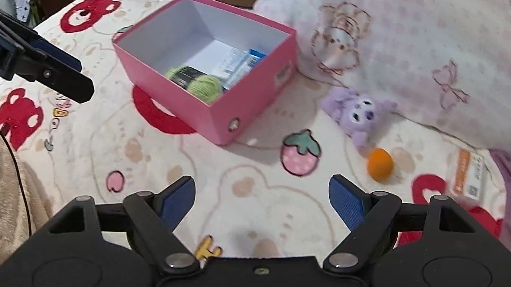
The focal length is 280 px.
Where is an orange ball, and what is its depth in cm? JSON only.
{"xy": [380, 163], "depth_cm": 36.2}
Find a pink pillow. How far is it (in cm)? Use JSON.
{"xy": [411, 9], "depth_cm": 37.7}
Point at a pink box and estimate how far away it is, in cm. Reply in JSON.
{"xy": [222, 116], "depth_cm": 38.5}
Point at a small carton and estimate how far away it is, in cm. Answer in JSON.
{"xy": [467, 176], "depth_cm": 32.4}
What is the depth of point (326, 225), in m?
0.34
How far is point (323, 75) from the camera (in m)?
0.50
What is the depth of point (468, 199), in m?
0.31
